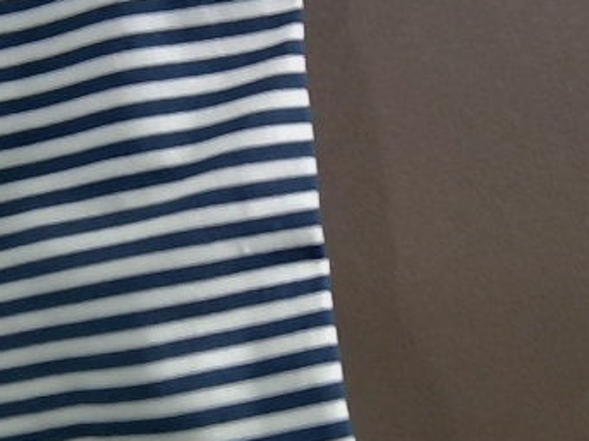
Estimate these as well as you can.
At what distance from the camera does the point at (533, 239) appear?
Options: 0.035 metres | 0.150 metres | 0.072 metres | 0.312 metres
0.150 metres
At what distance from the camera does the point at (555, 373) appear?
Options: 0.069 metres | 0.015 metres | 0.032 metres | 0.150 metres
0.150 metres
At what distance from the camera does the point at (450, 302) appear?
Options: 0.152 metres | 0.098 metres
0.152 metres
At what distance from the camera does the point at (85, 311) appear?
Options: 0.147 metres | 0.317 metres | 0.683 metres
0.147 metres
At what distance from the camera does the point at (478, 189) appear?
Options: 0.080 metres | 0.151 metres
0.151 metres
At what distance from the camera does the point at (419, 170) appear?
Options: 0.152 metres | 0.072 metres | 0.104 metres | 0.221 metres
0.152 metres
